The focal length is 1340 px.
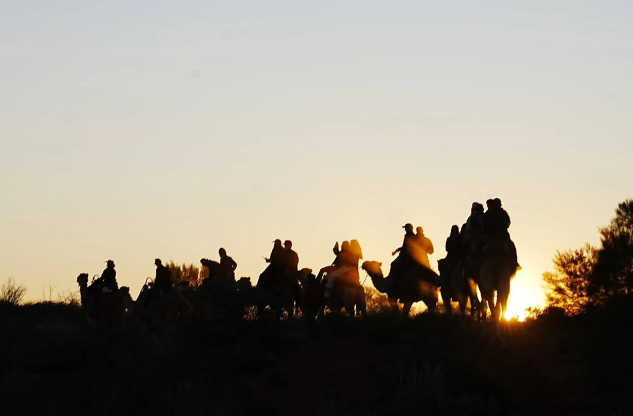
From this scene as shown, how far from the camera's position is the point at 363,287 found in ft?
107

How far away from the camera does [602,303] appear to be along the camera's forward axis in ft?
102

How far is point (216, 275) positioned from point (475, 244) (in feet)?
34.4

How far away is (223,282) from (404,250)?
4378 millimetres

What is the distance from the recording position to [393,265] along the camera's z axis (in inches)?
1272

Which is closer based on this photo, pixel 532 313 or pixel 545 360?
pixel 545 360

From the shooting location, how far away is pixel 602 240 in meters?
38.5

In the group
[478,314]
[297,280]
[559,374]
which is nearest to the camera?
[559,374]

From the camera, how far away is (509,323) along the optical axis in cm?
3102

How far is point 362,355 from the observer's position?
2725 centimetres

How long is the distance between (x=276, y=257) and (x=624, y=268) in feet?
29.9

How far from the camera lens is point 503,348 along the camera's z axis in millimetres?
26547

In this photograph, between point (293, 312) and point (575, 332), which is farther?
point (293, 312)

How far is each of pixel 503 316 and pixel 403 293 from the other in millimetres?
5285

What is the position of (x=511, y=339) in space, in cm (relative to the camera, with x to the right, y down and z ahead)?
(412, 279, 2825)

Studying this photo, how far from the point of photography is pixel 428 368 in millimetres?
24250

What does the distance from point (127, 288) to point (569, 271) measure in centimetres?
1249

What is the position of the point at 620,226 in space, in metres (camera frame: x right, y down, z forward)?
(9.05, 0.54, 39.81)

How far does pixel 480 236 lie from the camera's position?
27141mm

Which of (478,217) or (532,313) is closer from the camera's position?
(478,217)

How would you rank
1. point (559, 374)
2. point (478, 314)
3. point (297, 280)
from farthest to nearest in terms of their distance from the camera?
point (297, 280) → point (478, 314) → point (559, 374)

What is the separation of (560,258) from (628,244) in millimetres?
3145

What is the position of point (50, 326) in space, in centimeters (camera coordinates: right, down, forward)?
(-645, 287, 3244)
